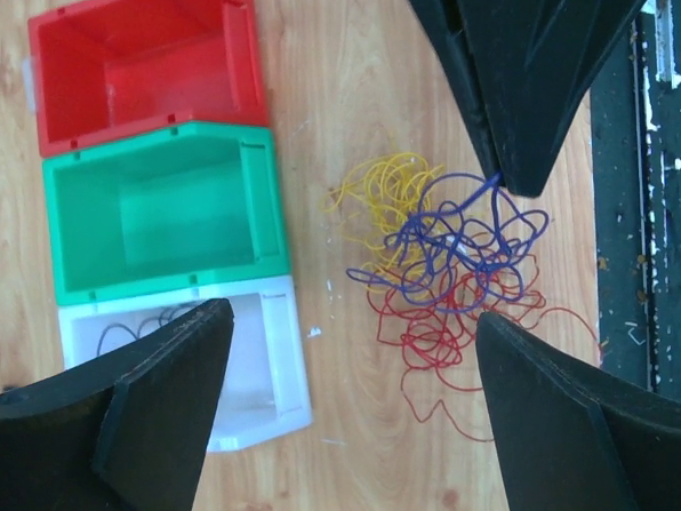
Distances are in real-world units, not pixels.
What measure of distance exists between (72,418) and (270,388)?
14.71 inches

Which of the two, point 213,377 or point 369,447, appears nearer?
point 213,377

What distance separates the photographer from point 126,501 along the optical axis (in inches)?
3.37

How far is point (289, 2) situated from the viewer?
0.435 meters

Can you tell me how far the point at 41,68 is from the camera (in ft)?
1.335

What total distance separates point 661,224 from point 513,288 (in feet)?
0.383

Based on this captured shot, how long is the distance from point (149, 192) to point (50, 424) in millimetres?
432

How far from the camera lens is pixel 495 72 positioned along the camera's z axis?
0.357 feet

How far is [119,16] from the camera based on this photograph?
1.349 ft

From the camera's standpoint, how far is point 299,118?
430 mm

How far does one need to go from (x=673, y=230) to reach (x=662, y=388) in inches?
4.60

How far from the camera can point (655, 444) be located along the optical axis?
59mm

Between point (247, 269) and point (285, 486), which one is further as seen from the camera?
point (285, 486)

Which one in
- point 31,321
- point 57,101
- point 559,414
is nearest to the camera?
point 559,414

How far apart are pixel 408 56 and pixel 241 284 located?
0.230 m

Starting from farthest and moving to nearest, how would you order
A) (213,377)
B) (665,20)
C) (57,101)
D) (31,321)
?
(31,321) → (57,101) → (665,20) → (213,377)

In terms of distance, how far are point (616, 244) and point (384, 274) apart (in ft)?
0.594

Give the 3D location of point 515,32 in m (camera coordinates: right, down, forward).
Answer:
(0.038, -0.048, 0.104)

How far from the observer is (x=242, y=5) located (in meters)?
0.409

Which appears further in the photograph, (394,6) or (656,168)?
(394,6)

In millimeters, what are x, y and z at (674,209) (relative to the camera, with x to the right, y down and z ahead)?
(248, -34, 356)

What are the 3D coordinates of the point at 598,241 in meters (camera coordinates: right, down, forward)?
(0.199, -0.011, 0.373)

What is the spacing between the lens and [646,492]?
0.061 m
